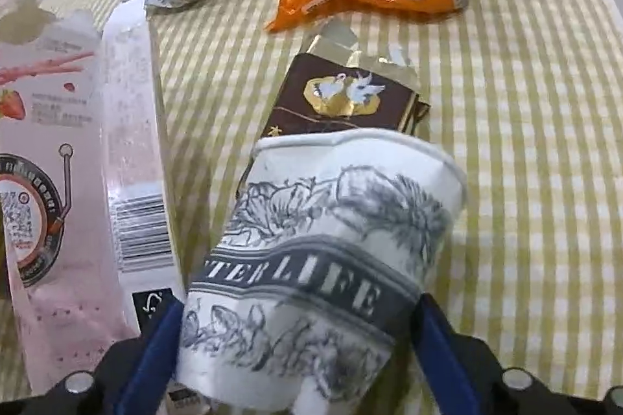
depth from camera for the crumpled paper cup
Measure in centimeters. 9.4cm
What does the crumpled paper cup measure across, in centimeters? 5.7cm
